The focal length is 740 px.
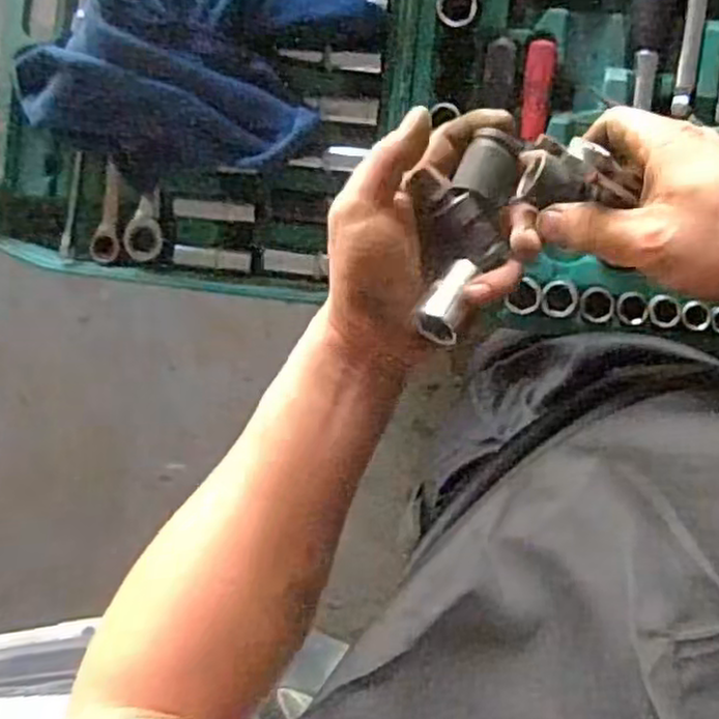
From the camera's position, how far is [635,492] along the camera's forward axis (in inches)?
10.54

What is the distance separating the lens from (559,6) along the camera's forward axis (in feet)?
1.52

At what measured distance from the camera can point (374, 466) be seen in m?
0.52

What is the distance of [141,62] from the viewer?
508mm

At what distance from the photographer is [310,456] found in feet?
1.25

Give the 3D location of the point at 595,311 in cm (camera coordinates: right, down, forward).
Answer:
(16.3, -3.5, 48.1)

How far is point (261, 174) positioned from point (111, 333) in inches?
37.86

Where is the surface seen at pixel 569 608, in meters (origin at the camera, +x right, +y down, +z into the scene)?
(0.070, 0.078, 0.243)

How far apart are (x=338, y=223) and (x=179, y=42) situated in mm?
234

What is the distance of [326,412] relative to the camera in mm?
381

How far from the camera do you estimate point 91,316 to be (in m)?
1.41

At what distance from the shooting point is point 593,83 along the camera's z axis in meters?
0.47

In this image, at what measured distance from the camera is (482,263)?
0.37 m

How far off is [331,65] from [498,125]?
18.2cm

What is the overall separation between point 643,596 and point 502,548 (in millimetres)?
60

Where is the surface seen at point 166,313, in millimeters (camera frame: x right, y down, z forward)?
(-330, -97, 1409)
